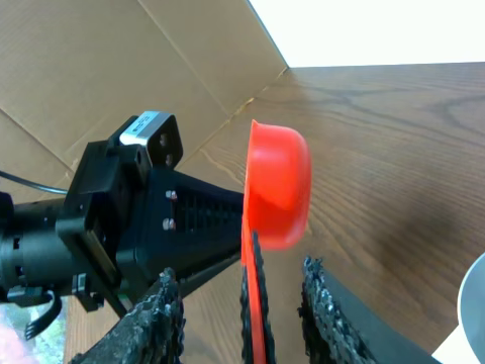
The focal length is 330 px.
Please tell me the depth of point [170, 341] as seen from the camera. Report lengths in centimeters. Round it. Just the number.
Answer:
9
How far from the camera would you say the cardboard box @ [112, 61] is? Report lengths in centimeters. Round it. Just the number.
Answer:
74
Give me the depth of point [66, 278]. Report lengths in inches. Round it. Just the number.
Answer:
6
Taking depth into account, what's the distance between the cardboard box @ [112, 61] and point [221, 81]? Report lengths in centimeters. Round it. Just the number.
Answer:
27
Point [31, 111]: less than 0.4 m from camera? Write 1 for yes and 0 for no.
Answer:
0
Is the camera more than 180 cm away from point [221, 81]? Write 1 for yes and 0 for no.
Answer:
0
